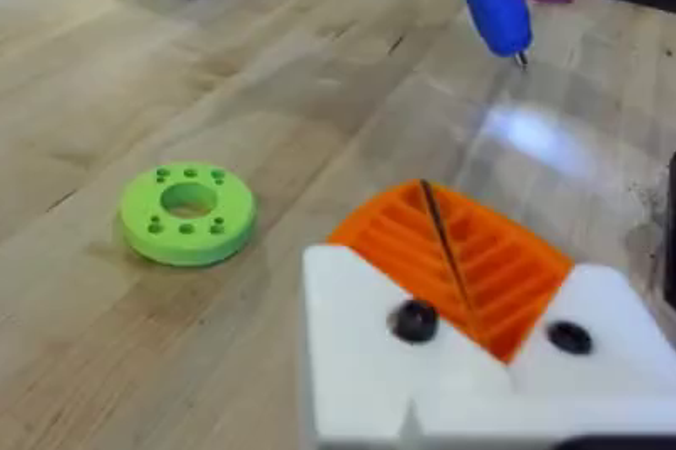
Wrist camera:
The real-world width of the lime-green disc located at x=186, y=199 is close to 8.7 cm.
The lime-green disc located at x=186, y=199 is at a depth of 42.9 cm.
